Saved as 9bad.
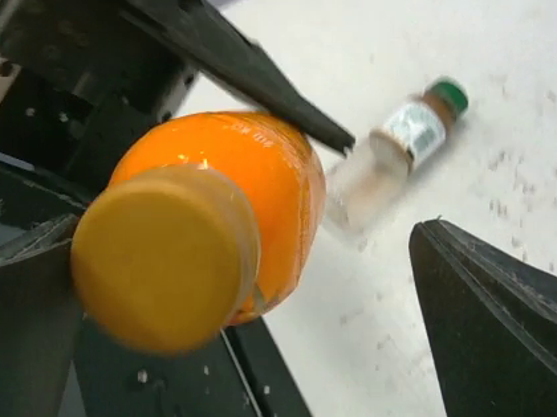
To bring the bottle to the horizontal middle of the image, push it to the left.
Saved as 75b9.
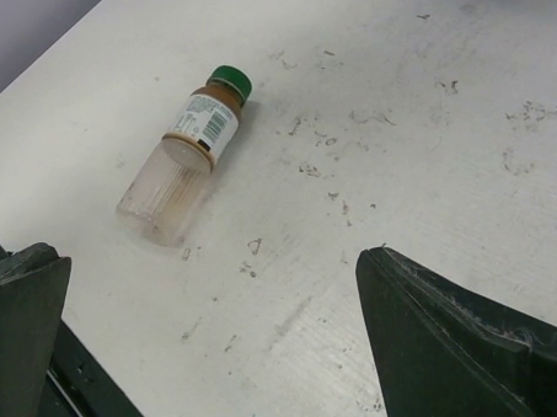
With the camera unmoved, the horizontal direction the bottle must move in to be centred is right.
